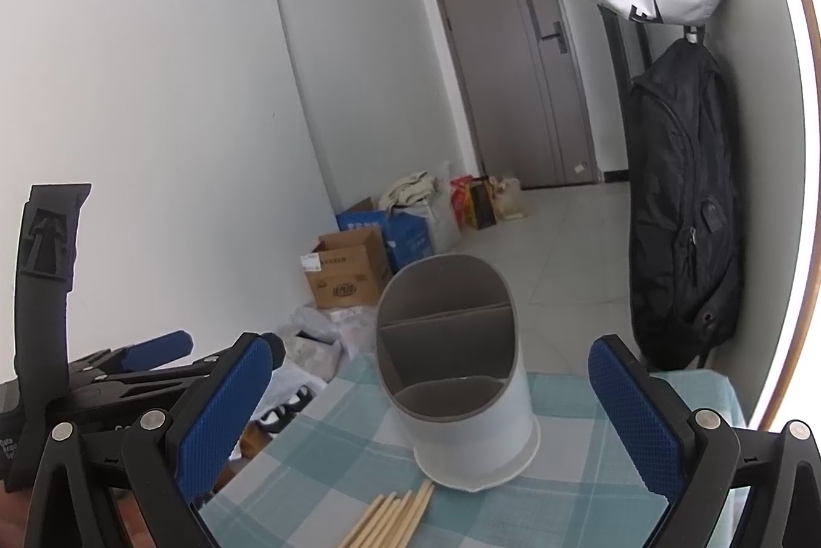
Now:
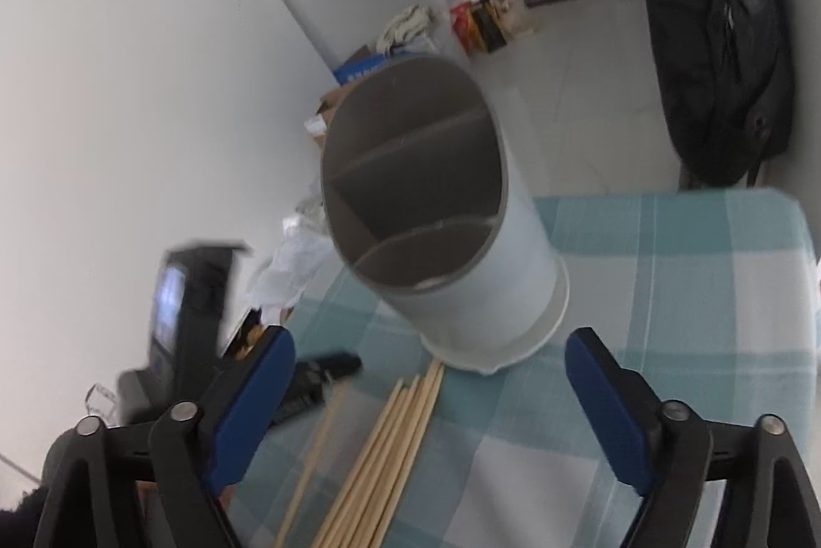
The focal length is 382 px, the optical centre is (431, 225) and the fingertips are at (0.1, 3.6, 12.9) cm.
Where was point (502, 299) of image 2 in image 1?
[494, 437]
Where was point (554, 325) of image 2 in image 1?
[525, 464]
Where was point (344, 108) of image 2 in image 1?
[399, 280]
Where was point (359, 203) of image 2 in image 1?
[397, 352]
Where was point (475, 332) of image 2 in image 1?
[467, 460]
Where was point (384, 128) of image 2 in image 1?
[429, 302]
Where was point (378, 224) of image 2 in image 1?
[407, 370]
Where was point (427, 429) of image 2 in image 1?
[415, 531]
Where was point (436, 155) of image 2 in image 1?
[466, 330]
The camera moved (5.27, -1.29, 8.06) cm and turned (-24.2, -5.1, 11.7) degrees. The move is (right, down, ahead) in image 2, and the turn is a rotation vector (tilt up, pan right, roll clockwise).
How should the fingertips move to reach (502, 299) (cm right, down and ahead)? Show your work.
Match in image 1: (494, 437)
Lens distortion: too large to triangulate
Depth ≈ 19.6 cm
Right of the camera = (x − centre x) × depth / focal length = (502 − 431) × 19.6 / 382 = 3.6 cm
Down from the camera = (y − centre y) × depth / focal length = (299 − 225) × 19.6 / 382 = 3.8 cm
From the fingertips = (right, down, depth) − fingertips = (3.6, 3.8, 19.6) − (0.1, 3.6, 12.9) = (3.5, 0.2, 6.7) cm
Is that point where the fingertips would close? no
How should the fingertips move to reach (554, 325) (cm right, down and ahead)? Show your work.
Match in image 1: (525, 464)
Lens distortion: too large to triangulate
Depth ≈ 22.9 cm
Right of the camera ≈ 7.8 cm
Down from the camera ≈ 6.4 cm
From the fingertips = (right, down, depth) − fingertips = (7.8, 6.4, 22.9) − (0.1, 3.6, 12.9) = (7.7, 2.8, 10.0) cm
Is that point where the fingertips would close? no
